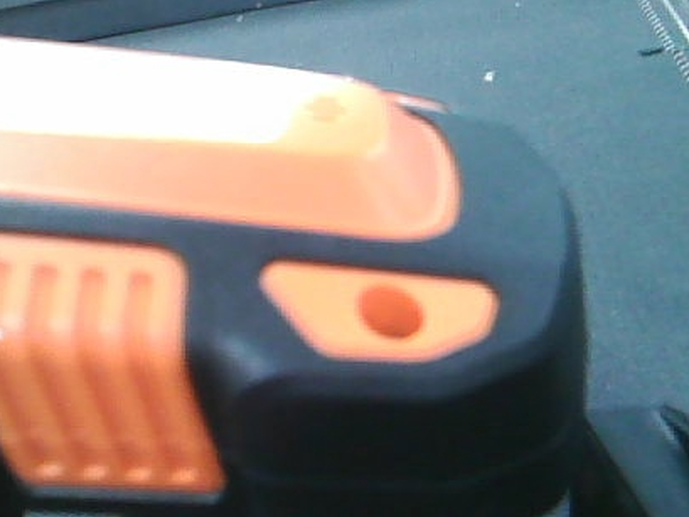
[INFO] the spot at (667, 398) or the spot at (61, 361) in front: spot at (61, 361)
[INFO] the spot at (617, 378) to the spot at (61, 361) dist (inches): 9.6
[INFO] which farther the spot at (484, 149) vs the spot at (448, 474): spot at (484, 149)
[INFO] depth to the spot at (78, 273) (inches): 2.7
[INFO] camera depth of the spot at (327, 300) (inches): 2.6
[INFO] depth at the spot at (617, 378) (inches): 11.3
